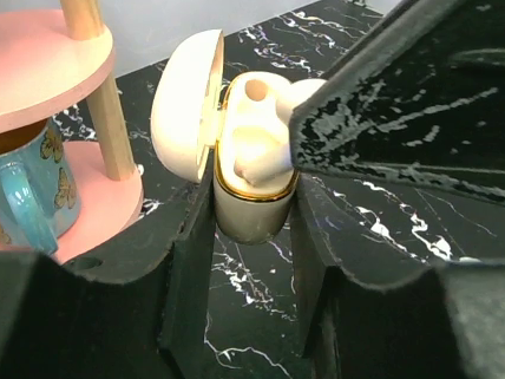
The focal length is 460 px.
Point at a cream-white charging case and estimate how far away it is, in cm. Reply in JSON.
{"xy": [189, 121], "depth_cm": 10.9}
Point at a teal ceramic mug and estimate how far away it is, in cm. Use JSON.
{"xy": [15, 176], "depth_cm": 35.1}
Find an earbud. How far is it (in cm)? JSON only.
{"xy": [275, 162], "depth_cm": 11.7}
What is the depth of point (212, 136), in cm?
12.6
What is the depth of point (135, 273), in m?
0.07
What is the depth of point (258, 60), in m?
0.75
